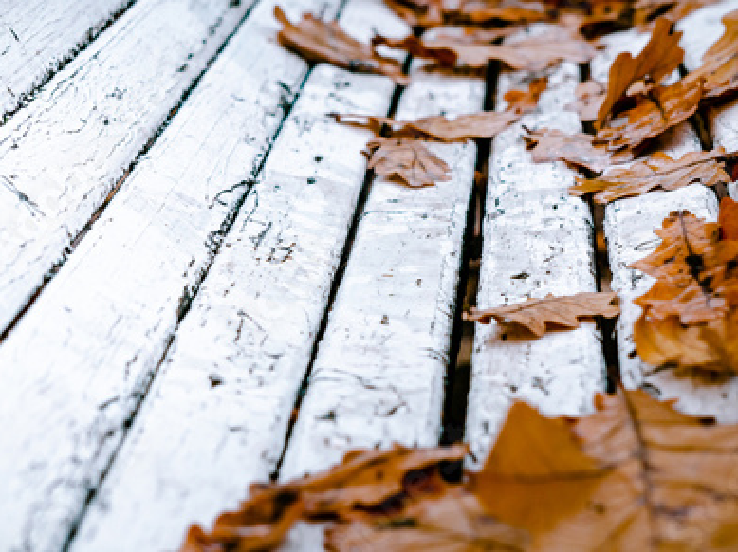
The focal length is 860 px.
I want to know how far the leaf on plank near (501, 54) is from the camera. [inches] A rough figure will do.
20 inches
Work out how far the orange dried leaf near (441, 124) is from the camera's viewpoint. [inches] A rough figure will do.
18 inches
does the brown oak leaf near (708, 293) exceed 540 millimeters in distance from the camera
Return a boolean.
false
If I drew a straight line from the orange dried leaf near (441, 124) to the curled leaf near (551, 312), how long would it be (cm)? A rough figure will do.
16 centimeters
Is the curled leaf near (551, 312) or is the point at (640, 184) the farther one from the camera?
the point at (640, 184)
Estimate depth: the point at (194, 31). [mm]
493 millimeters
